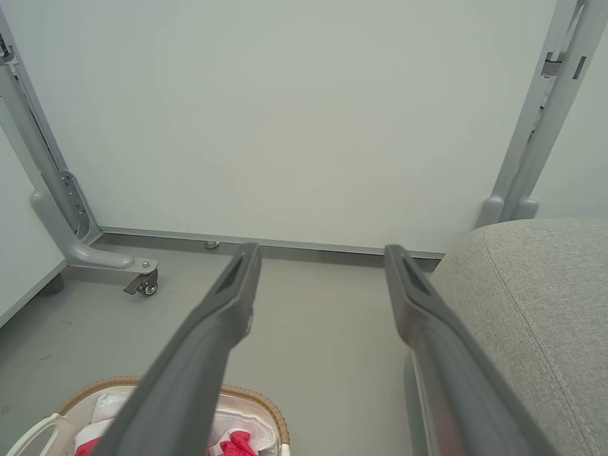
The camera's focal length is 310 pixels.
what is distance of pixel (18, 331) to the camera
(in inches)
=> Maybe 25.5 inches.
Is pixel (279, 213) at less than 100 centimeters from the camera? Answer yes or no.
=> Yes
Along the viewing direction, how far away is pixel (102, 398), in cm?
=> Approximately 39.9 centimeters.
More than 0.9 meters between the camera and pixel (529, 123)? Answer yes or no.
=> No
